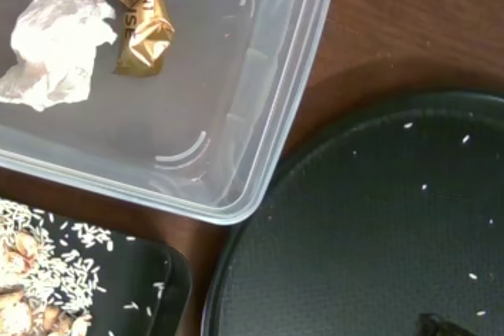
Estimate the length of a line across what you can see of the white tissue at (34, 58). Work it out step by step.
True size ≈ 5.0 cm
Opposite edges: (13, 30), (67, 101)
Size in the image = √((67 - 13)² + (101 - 30)²) = 89 px
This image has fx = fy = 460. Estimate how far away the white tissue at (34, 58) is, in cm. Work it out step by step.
Depth = focal length · true size / size in the image = 460 · 5.0 / 89 = 25.8 cm
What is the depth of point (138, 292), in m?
0.333
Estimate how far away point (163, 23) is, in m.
0.285
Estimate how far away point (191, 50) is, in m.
0.323
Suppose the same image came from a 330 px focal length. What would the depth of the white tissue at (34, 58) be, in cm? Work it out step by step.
Depth = focal length · true size / size in the image = 330 · 5.0 / 89 = 18.5 cm
